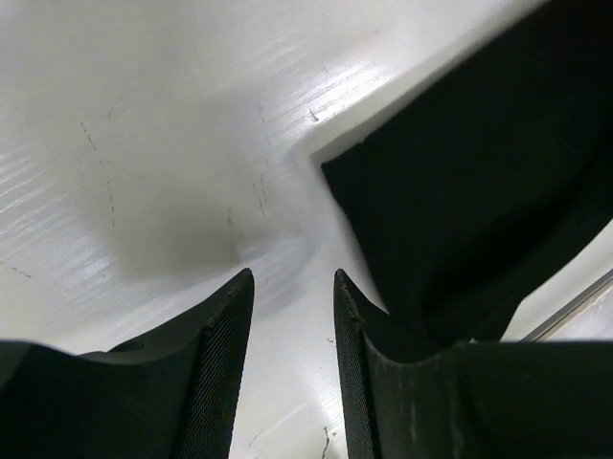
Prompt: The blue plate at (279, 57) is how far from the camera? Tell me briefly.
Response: I don't see the blue plate anywhere in the frame.

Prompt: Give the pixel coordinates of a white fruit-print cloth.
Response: I can't answer that: there isn't a white fruit-print cloth in the photo.

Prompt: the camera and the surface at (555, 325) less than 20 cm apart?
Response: No.

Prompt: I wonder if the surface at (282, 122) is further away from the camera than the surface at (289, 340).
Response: No.

